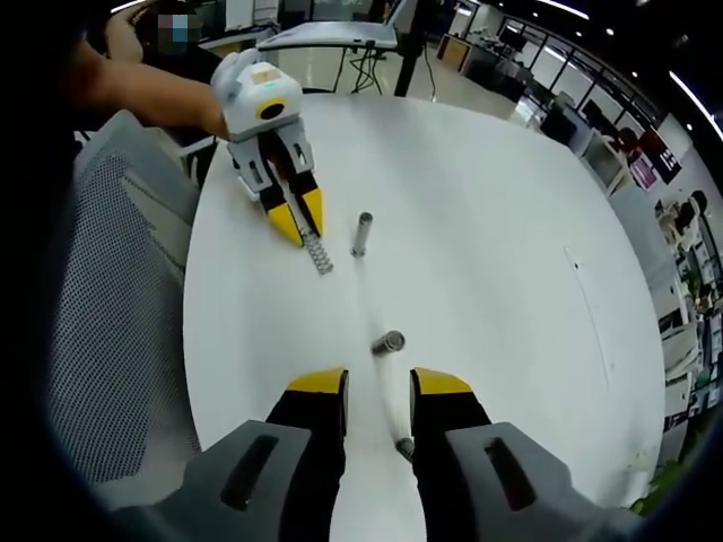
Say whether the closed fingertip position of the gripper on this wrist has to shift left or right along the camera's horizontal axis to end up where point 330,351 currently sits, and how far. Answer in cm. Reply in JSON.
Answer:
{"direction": "left", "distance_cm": 3.9}

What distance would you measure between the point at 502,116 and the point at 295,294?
11.713 ft

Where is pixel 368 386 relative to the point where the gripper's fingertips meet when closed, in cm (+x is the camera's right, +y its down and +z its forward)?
(-0.6, 4.1, 6.5)

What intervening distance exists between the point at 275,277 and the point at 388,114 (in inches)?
15.55

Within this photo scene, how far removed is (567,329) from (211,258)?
47.1 centimetres

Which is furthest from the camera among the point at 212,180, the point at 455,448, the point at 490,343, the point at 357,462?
the point at 212,180

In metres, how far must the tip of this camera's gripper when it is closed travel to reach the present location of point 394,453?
0.109

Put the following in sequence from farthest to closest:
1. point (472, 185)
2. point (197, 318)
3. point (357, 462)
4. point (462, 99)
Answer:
point (462, 99) > point (472, 185) > point (197, 318) > point (357, 462)

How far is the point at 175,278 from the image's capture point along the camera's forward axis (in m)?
0.218

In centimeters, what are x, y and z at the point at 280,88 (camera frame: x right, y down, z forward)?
(-7.3, -14.6, 14.4)

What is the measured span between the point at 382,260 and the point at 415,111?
399 mm

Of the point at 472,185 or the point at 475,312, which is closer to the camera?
the point at 475,312

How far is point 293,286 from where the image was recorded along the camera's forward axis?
22.3cm

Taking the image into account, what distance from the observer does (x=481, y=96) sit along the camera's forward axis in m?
2.738

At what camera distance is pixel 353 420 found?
174mm

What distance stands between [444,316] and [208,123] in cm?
33.1

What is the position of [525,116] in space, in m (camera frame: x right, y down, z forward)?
(2.685, -2.624, 2.869)

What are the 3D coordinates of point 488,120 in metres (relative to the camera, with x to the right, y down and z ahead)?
(0.328, -0.413, 0.515)

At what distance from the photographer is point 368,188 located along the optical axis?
0.984 ft

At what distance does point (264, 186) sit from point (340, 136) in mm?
208

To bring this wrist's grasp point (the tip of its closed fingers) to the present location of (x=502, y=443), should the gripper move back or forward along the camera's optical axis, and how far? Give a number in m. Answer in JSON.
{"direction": "back", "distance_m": 0.081}

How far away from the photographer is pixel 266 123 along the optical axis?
17.5 cm

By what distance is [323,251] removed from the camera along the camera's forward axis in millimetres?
244

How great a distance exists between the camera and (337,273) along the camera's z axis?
23.6cm

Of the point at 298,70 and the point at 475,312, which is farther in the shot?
the point at 298,70

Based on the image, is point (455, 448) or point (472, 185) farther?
point (472, 185)

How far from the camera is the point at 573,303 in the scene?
275mm
